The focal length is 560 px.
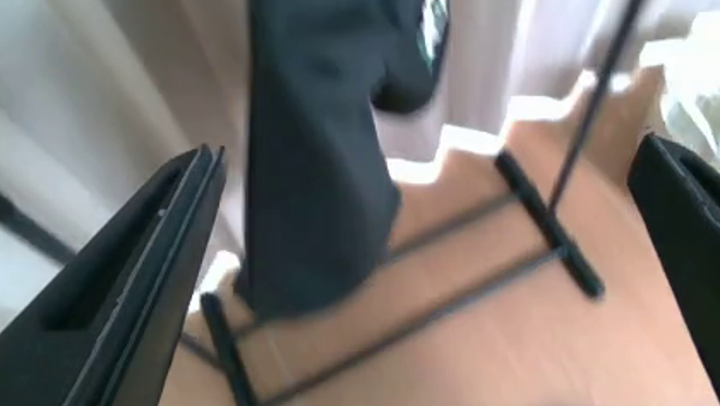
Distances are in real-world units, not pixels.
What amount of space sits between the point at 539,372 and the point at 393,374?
295mm

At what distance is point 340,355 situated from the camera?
1181 mm

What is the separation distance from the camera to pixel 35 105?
2.333 feet

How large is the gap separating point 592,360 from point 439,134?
579 millimetres

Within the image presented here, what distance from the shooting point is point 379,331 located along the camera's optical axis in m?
1.194

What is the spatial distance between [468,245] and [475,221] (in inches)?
2.44

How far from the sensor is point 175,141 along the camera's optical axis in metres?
0.873

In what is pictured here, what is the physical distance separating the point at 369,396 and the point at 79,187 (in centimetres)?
66.7

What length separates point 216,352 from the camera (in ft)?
3.898

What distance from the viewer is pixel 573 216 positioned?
4.142ft

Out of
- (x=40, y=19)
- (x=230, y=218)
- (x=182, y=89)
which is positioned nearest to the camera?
(x=40, y=19)

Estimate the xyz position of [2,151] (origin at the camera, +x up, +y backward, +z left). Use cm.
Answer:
(6.8, -74.7, 46.6)

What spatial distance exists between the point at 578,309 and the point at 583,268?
9.0 centimetres

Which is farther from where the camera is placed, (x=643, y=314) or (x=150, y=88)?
(x=643, y=314)

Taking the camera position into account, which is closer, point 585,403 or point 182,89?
point 182,89

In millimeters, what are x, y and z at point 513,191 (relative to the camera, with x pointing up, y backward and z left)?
(28, -1304, -363)

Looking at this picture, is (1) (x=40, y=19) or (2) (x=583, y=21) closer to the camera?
(1) (x=40, y=19)

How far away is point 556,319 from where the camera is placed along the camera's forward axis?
45.89 inches

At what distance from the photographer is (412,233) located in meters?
1.283

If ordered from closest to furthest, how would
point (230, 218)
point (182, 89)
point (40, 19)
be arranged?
point (40, 19) → point (182, 89) → point (230, 218)

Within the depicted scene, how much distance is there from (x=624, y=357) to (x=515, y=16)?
0.715 m

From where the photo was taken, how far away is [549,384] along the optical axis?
1.112 m

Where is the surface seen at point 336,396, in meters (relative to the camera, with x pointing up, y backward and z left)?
(-0.392, -1.147, 0.045)
